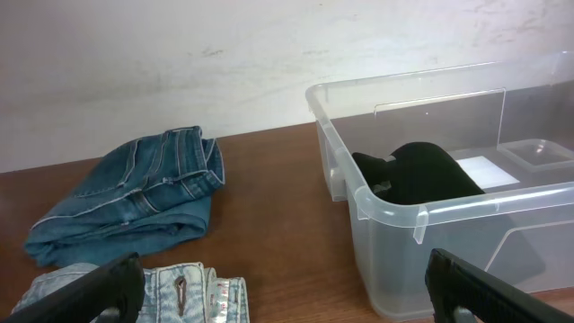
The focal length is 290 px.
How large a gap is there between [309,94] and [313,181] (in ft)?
0.45

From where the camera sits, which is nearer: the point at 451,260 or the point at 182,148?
the point at 451,260

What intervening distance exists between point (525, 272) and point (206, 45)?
544mm

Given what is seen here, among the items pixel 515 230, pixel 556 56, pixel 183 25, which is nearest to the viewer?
pixel 515 230

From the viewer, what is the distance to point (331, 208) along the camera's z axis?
15.12 inches

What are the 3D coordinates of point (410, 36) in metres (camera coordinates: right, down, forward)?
(0.248, -0.250, 0.580)

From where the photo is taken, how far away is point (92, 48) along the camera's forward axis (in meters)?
0.51

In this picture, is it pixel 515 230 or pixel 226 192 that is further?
pixel 226 192

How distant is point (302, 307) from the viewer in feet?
0.87

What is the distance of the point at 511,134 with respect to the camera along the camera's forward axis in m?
0.45

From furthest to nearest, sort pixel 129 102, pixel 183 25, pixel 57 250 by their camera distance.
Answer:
pixel 129 102
pixel 183 25
pixel 57 250

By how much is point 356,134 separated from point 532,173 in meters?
0.24

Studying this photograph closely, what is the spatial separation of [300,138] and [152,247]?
0.33 meters

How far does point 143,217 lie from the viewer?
0.34 m

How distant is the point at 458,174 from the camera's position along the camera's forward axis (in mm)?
316

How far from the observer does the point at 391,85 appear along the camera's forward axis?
39.5 cm

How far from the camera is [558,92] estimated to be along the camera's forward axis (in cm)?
41.5

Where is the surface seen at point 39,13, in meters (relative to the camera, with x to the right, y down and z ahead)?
(-0.410, -0.245, 0.479)

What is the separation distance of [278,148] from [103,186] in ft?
0.94

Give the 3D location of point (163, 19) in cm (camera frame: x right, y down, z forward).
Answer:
(-21.6, -24.7, 50.5)

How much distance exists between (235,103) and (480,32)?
1.719ft

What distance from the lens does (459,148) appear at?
45.4 cm

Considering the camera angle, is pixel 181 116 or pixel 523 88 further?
pixel 181 116
